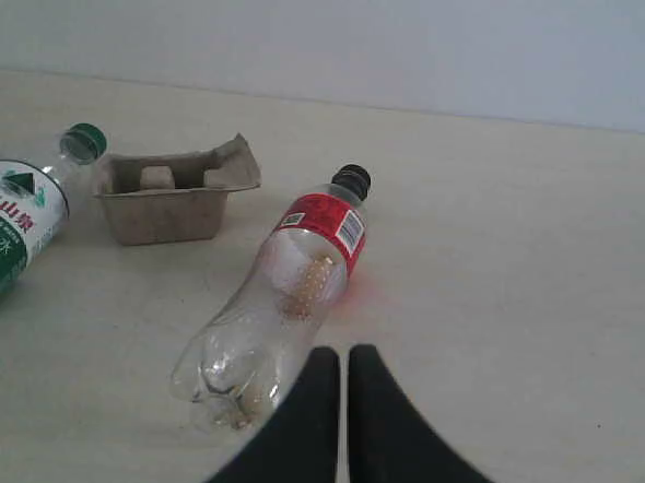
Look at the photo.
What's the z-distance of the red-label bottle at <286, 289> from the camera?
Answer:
328 mm from the camera.
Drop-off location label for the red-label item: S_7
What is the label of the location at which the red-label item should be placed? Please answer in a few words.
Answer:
S_7
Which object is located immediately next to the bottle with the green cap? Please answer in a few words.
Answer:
The brown cardboard carton
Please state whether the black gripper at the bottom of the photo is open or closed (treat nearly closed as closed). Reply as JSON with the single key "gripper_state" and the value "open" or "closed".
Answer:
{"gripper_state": "closed"}
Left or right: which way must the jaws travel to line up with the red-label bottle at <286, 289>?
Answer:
For the red-label bottle at <286, 289>, it's left.
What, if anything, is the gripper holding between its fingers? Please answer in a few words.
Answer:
Nothing
